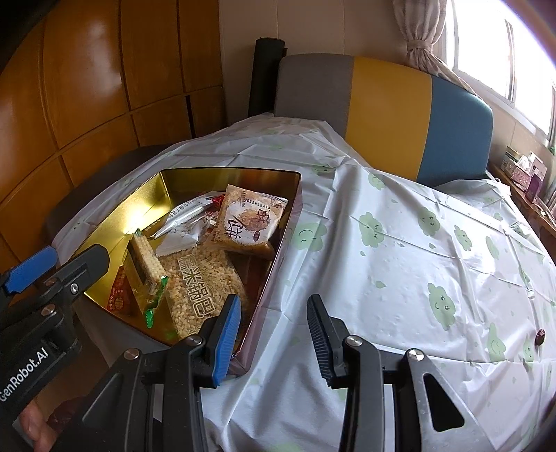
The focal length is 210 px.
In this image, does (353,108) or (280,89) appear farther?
(280,89)

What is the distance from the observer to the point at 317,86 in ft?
2.536

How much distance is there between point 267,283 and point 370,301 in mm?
120

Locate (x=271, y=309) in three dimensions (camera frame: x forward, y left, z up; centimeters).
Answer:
(20.5, 0.2, -6.6)

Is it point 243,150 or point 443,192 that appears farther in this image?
point 443,192

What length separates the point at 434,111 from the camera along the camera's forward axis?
0.586 metres

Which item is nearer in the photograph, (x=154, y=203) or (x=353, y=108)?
(x=154, y=203)

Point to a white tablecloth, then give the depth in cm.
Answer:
(399, 243), 26.8 cm

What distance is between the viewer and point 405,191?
1.162 feet

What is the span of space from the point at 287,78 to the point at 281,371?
1117 millimetres

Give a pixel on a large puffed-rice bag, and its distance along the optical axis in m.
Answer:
[197,288], 0.186 m

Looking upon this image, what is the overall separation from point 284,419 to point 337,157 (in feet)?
1.729

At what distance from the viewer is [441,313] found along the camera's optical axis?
0.187 metres

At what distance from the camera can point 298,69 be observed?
76.3 cm

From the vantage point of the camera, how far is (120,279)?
0.212 meters

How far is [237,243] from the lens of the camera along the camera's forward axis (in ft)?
0.669

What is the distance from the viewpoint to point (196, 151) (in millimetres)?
537

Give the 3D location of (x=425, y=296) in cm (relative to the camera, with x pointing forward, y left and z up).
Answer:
(20.6, -18.5, -6.4)

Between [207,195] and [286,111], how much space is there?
809 millimetres
